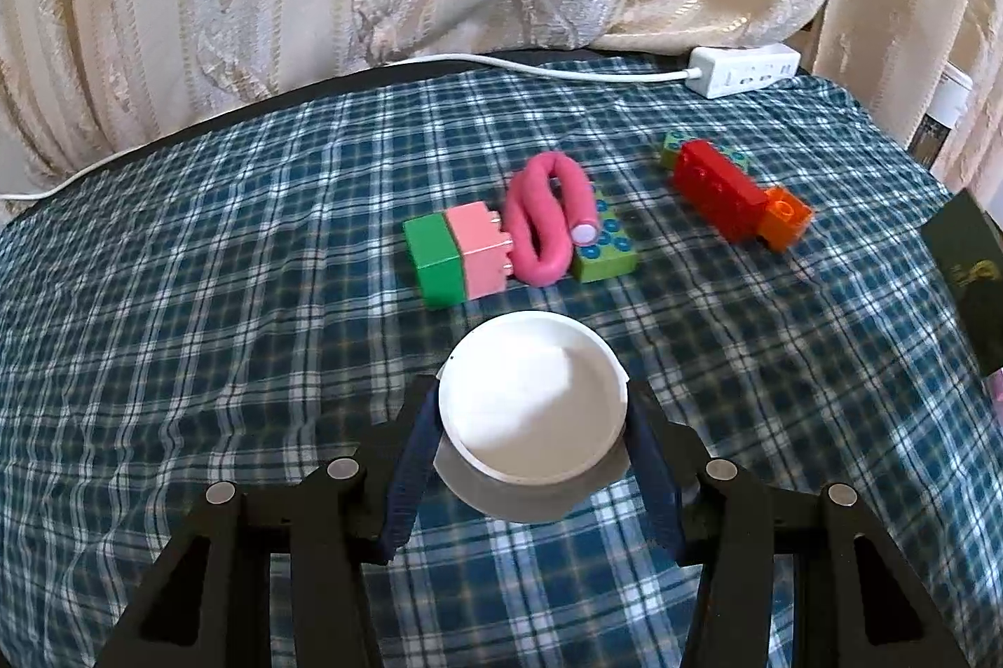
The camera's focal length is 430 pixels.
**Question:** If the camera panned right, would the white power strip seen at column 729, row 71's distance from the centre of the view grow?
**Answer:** No.

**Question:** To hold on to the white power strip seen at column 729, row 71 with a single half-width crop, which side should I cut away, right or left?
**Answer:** Left.

